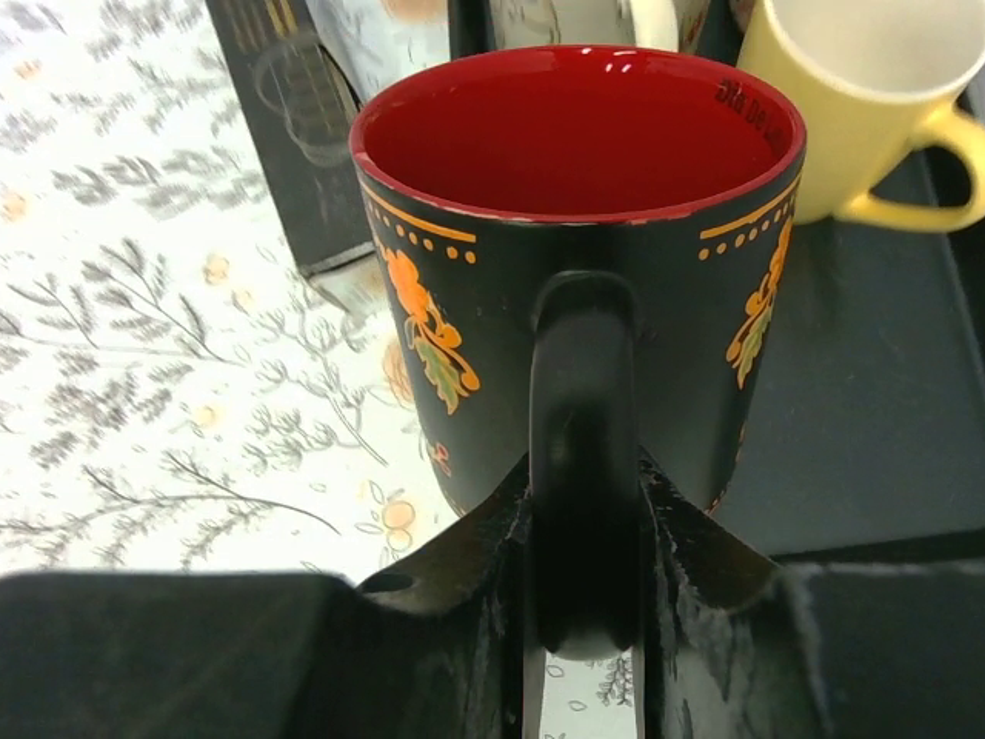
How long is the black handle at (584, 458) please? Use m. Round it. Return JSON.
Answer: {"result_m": 0.07}
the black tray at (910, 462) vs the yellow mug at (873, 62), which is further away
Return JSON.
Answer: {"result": "black tray"}
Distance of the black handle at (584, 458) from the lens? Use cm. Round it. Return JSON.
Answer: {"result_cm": 10}
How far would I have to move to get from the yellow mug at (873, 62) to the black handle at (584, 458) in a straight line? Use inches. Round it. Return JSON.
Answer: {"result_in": 8}
